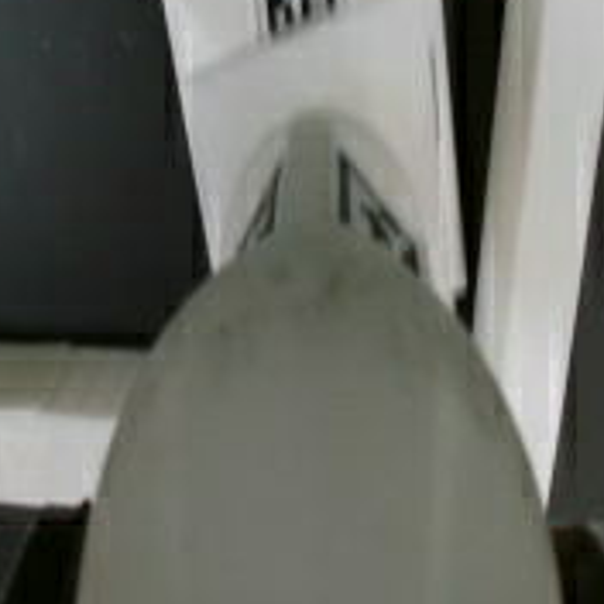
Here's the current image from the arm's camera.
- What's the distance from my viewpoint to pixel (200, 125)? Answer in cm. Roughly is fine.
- About 18 centimetres from the camera.
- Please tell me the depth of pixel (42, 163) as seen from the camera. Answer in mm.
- 192 millimetres, roughly.
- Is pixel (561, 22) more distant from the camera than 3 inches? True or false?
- True
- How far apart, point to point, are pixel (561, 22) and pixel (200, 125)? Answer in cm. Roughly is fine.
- About 11 centimetres apart.
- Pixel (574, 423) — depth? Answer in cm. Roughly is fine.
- The depth is 22 centimetres.
